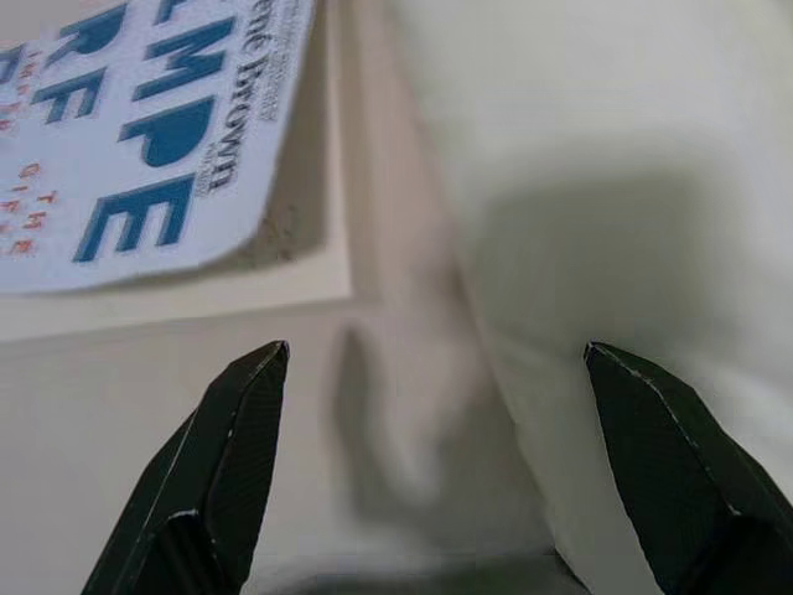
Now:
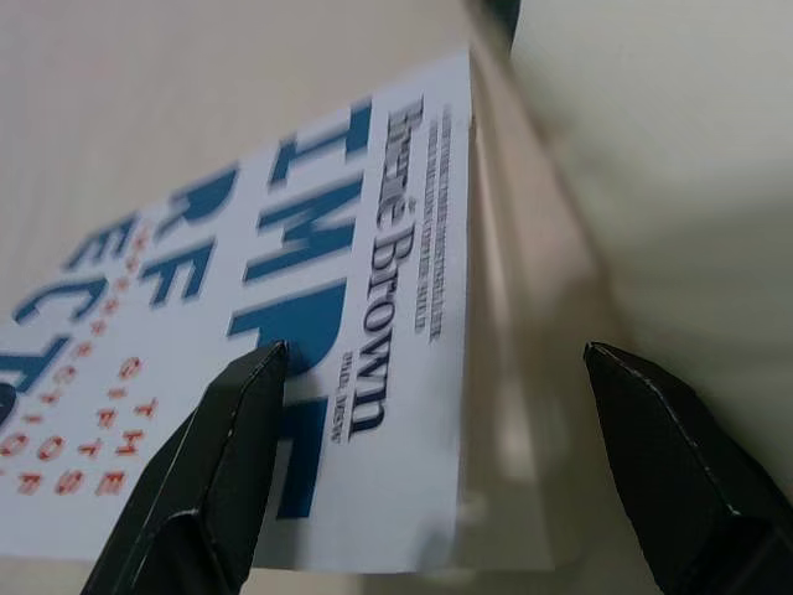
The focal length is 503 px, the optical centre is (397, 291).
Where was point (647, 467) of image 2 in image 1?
on the gripper
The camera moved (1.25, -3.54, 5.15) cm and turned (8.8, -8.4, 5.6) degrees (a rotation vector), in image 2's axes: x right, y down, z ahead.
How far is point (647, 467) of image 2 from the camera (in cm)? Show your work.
In image 1: it moves with the camera, so can't triangulate
Estimated depth ~ 8.3 cm
